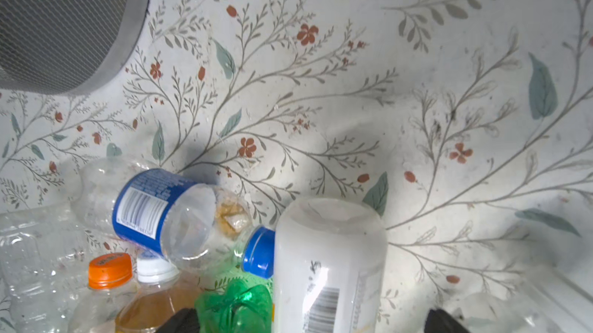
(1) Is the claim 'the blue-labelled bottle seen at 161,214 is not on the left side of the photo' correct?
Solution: no
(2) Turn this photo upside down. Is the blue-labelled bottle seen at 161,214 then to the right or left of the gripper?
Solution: right
